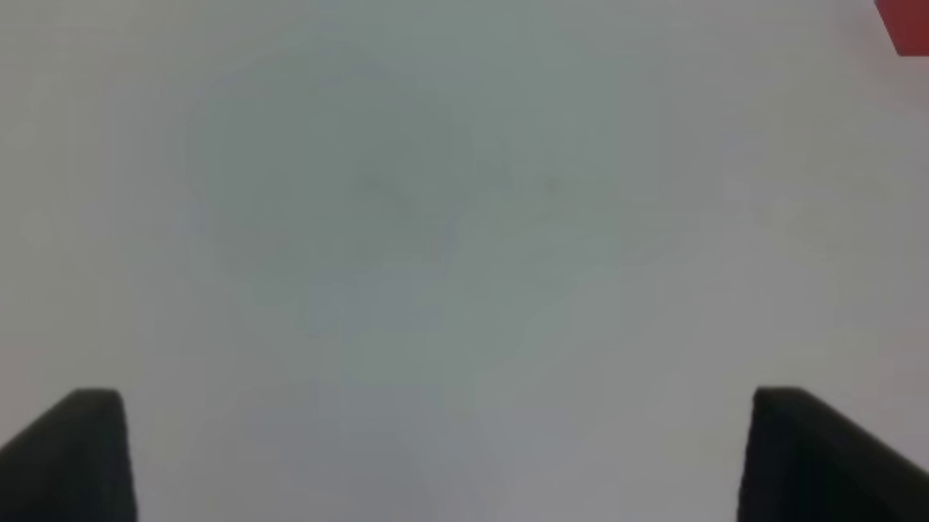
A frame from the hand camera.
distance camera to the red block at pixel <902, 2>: 47.3 cm
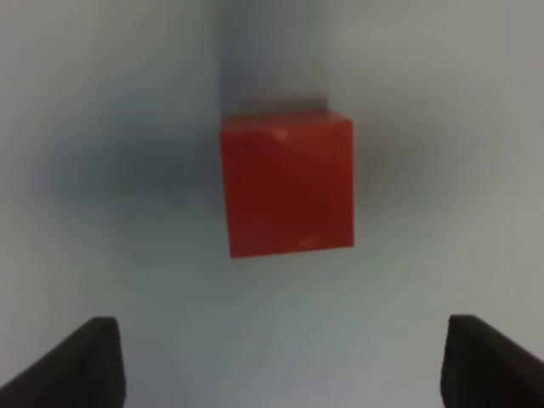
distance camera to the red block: 16.0 cm
